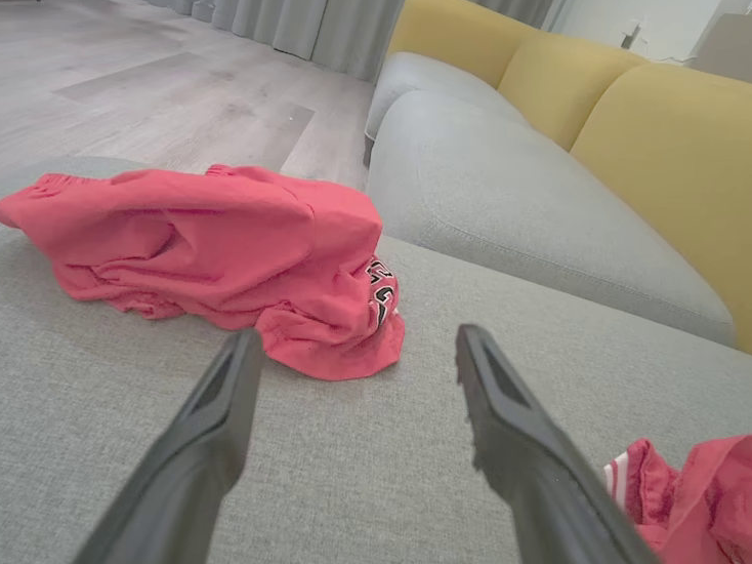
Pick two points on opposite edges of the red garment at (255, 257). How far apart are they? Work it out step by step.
Real size ~ 23.3 cm
Endpoints: (34, 185), (396, 303)
Apparent size = sqrt((396 - 34)**2 + (303 - 185)**2) = 381 px
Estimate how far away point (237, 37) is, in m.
3.378
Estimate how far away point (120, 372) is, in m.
0.240
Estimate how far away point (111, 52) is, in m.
2.085
